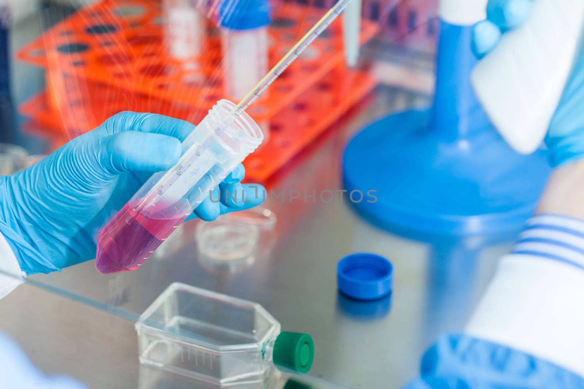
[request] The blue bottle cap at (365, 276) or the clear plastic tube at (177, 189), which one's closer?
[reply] clear plastic tube
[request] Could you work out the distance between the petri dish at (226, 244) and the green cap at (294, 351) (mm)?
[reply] 143
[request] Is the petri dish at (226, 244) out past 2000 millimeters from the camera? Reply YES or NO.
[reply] NO
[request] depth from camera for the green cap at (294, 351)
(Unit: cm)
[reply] 56.8
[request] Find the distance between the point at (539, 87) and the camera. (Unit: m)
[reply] 0.592
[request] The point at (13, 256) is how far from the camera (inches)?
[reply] 23.0
